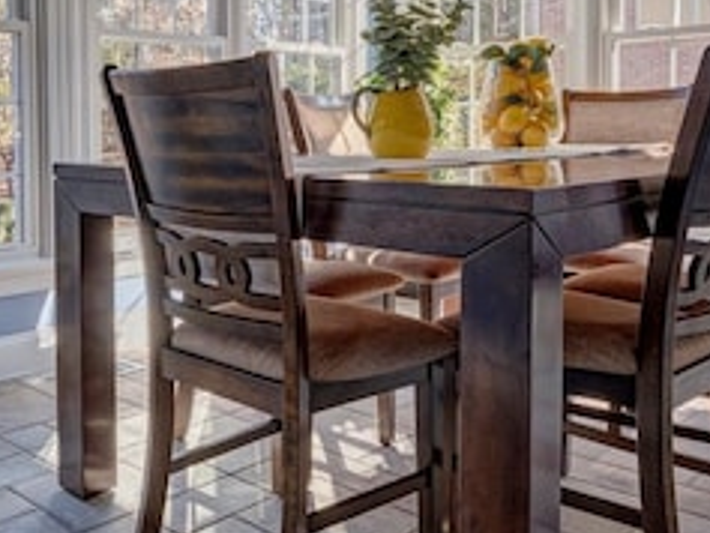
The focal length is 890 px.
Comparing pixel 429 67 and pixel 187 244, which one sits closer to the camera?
pixel 187 244

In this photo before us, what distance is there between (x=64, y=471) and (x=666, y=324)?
143 cm

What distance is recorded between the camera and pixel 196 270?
1747 mm

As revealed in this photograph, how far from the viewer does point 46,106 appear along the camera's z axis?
3183 mm

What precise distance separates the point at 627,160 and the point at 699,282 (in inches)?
22.7

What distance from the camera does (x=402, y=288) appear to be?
286 centimetres

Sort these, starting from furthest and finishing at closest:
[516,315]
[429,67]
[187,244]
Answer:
[429,67]
[187,244]
[516,315]

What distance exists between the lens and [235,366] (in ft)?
5.82

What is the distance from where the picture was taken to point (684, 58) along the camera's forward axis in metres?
4.25

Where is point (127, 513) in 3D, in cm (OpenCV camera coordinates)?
(-56, 59, 216)

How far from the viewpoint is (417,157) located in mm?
2391

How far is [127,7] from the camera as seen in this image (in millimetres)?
3541

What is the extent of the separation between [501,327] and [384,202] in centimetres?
29

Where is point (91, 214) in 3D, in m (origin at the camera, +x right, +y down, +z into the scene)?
(-0.65, -0.13, 2.11)

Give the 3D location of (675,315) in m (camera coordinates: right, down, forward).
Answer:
(0.55, 0.07, 1.80)

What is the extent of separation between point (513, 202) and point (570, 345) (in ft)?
1.67

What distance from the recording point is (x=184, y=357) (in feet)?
6.10

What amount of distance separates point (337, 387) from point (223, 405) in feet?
4.46

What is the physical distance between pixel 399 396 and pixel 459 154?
887mm

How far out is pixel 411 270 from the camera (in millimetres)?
2867

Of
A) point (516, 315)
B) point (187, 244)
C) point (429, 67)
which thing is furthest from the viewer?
point (429, 67)

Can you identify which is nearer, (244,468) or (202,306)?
(202,306)
